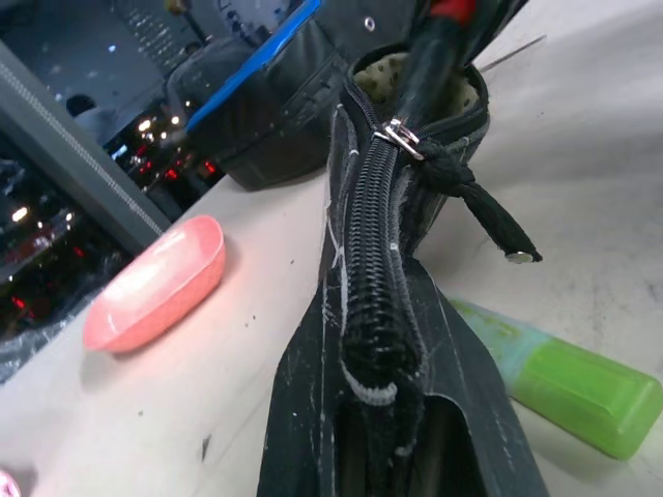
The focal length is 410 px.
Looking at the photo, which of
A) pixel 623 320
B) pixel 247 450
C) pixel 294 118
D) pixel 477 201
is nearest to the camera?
pixel 477 201

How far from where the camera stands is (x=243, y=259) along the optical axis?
0.37 metres

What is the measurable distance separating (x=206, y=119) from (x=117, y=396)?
0.27 meters

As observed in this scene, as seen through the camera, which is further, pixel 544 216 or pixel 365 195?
pixel 544 216

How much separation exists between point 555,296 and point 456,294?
0.138 feet

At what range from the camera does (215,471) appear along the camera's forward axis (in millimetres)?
190

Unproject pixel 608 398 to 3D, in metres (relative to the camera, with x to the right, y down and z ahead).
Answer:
(0.077, 0.041, 0.114)

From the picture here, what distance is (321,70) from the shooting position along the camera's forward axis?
37.4 centimetres

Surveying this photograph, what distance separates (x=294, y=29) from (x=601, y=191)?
0.29 metres

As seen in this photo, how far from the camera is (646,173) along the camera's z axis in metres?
0.18

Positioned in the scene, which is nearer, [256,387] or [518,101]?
[256,387]

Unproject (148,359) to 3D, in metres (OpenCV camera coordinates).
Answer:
(-0.142, 0.085, 0.316)

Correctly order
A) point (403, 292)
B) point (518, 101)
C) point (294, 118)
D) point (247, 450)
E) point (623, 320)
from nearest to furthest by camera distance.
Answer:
point (403, 292) → point (623, 320) → point (247, 450) → point (518, 101) → point (294, 118)

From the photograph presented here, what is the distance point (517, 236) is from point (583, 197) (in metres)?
0.12

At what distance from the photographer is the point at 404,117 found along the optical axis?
0.11 metres

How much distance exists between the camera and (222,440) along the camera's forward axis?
20.3cm

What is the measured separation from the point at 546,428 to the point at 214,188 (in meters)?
0.58

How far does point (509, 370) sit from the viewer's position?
139 millimetres

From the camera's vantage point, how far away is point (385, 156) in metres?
0.09

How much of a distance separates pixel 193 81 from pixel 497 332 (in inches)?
37.98

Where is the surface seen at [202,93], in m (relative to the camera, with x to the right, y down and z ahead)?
(-0.299, -0.361, 0.942)

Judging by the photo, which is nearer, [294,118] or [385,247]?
[385,247]

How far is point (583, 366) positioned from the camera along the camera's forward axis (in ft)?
0.41
